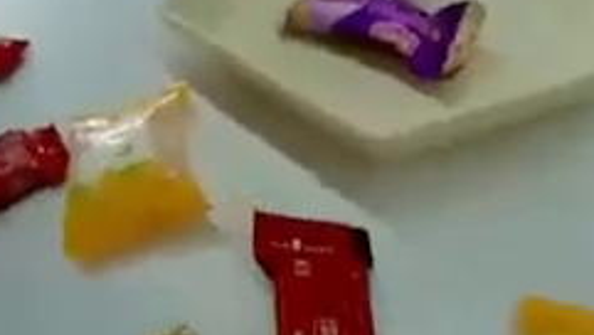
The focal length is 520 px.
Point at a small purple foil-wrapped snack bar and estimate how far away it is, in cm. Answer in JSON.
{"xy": [356, 6], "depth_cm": 20.9}
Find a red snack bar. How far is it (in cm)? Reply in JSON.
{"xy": [20, 163], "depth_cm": 17.8}
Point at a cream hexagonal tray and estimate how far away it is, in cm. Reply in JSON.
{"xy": [563, 30], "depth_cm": 21.9}
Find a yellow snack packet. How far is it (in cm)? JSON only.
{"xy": [136, 195], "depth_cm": 16.0}
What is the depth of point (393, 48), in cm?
20.1
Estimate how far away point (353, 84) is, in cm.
20.5
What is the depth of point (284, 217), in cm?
15.5
